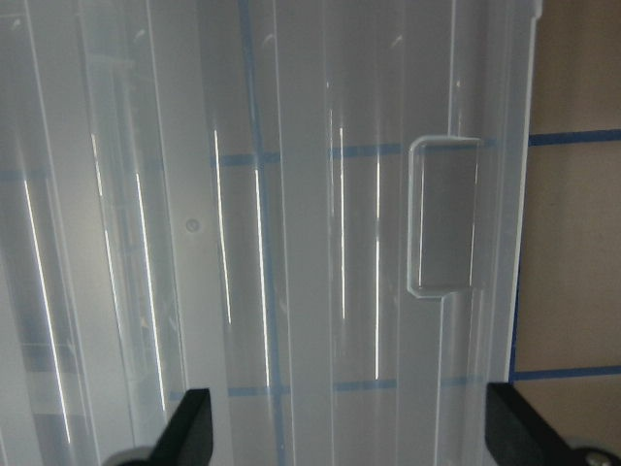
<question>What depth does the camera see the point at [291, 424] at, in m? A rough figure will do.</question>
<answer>I'd say 0.48 metres.</answer>
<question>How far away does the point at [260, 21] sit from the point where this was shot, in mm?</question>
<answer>Roughly 388 millimetres from the viewpoint.</answer>
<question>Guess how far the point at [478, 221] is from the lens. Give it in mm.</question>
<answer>It's 429 millimetres away.</answer>
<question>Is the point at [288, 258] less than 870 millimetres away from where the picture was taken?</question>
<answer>Yes.</answer>
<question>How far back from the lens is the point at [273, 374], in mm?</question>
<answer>It's 466 millimetres away.</answer>
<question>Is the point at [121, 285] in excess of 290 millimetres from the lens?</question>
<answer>Yes.</answer>
